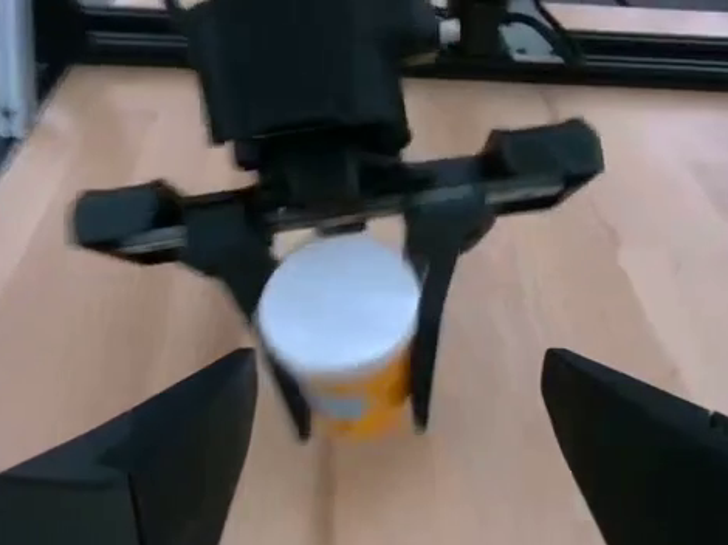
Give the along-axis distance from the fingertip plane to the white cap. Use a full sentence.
Only counting the approach direction, the white cap is forward of the fingertip plane by 2.8 cm.
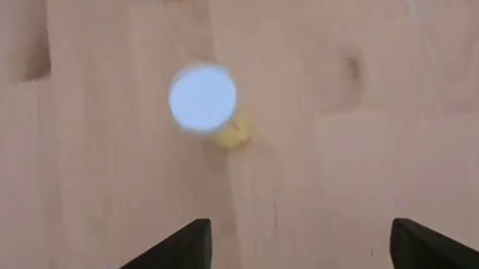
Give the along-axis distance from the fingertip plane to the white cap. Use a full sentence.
Only counting the approach direction, the white cap is forward of the fingertip plane by 5.3 cm.
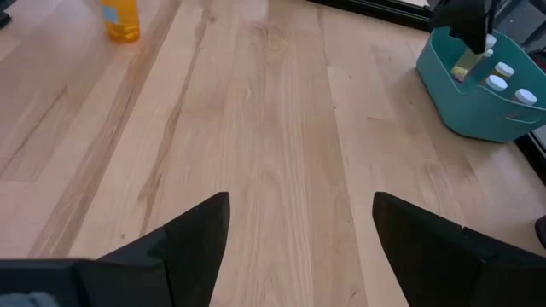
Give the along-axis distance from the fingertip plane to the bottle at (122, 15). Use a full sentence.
Only counting the approach direction, the bottle at (122, 15) is forward of the fingertip plane by 26.6 cm.
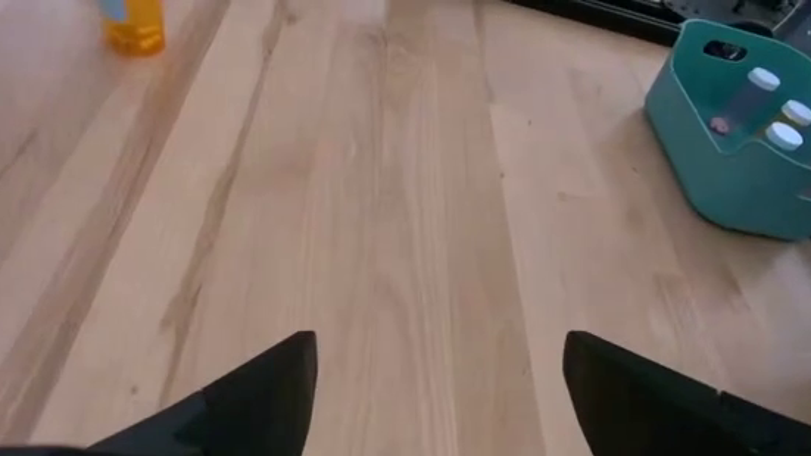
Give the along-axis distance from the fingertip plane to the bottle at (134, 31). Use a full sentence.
Only counting the approach direction, the bottle at (134, 31) is forward of the fingertip plane by 27.4 cm.
